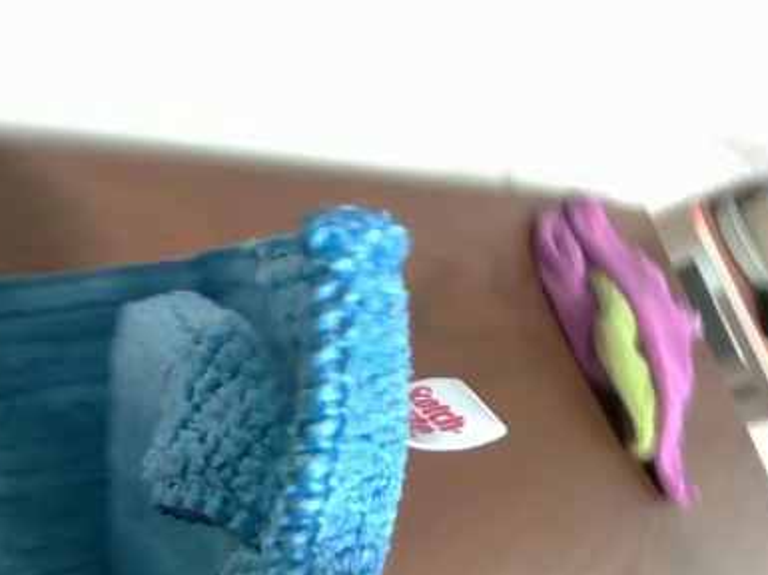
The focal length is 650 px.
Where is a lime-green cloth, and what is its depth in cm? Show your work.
Position in the image: (617, 344)
Edge pixels: (597, 270), (651, 458)
Size in pixels = sqrt((651 - 597)^2 + (458 - 270)^2) = 196 px
Actual size: about 17.2 cm
Depth = focal length * actual size / size in pixels = 650 * 17.2 / 196 = 57.0 cm
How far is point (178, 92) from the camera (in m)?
0.337
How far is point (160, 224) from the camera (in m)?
0.306
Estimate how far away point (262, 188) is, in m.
0.367
